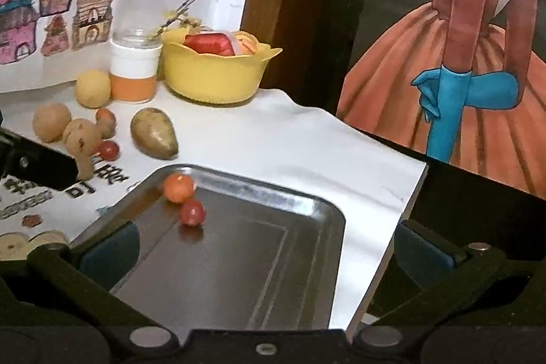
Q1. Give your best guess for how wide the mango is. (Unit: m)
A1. about 0.05 m

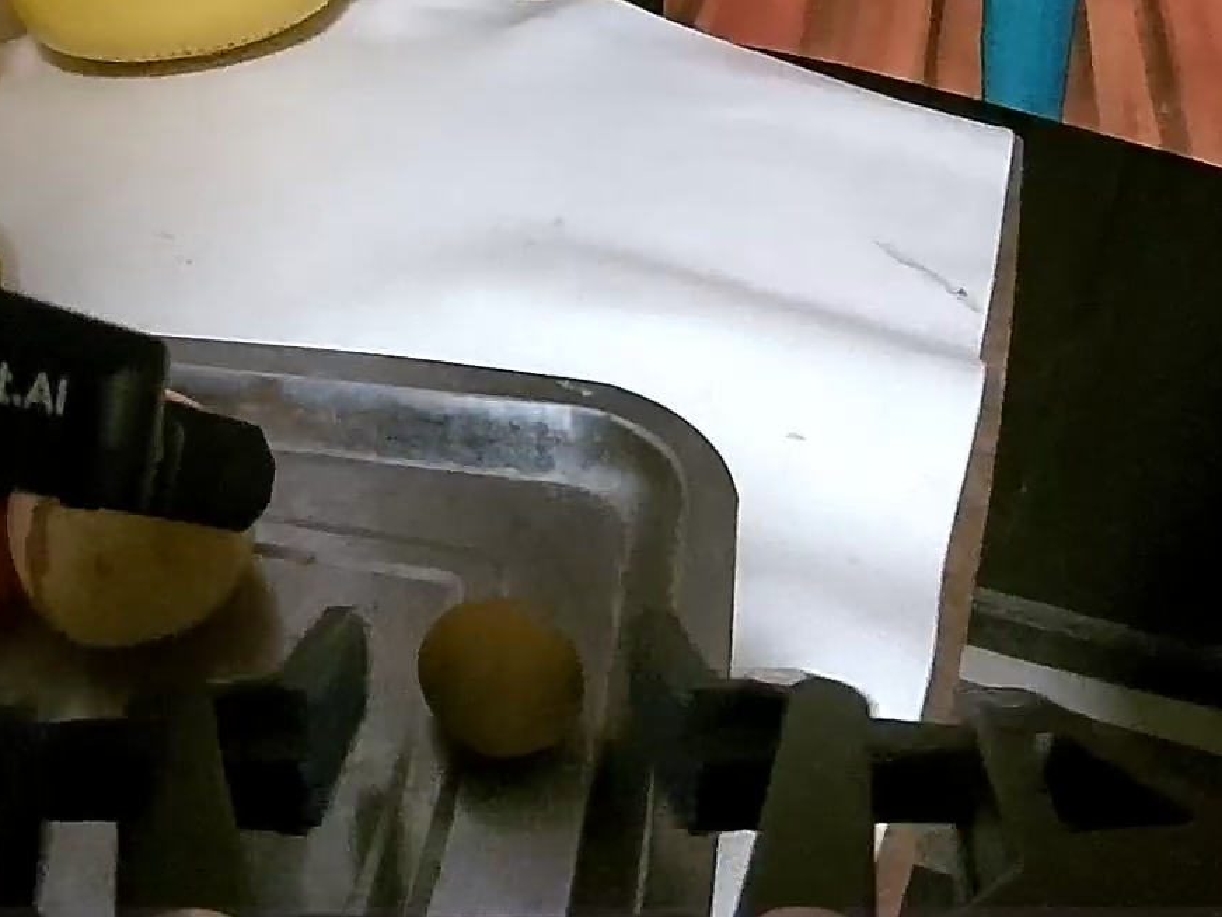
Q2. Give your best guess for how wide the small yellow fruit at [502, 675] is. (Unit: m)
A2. about 0.03 m

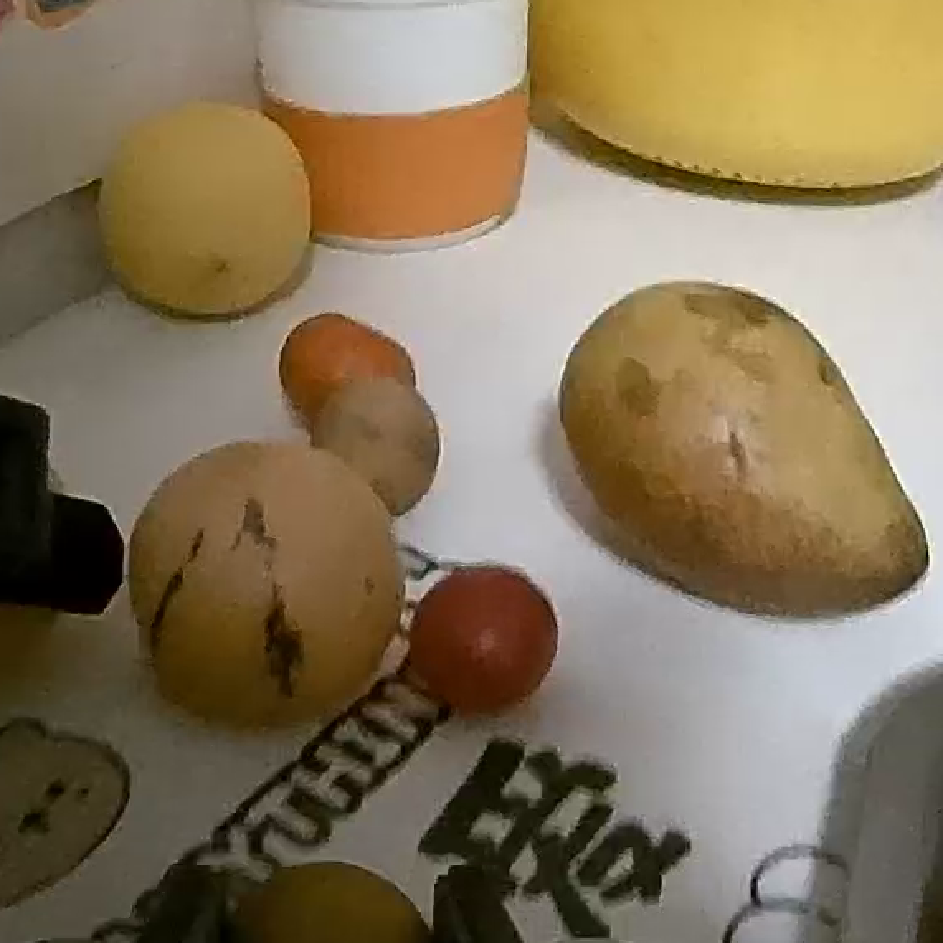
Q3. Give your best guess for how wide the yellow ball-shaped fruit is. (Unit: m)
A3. about 0.05 m

